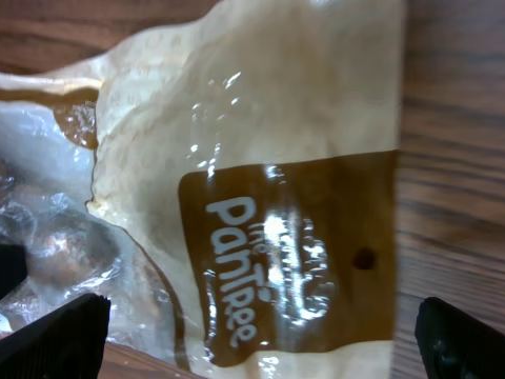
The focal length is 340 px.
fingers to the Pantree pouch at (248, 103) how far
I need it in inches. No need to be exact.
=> 2
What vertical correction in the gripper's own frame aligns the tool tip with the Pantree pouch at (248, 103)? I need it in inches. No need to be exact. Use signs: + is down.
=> -2
